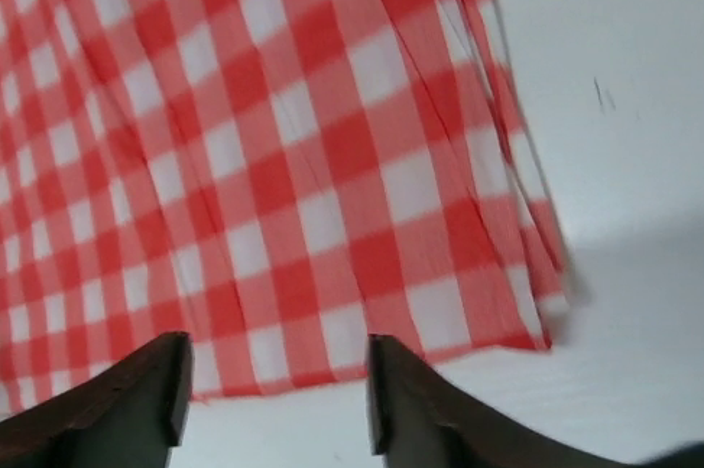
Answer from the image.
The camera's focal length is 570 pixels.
can see the cloth: Yep
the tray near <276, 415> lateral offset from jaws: Not in this picture
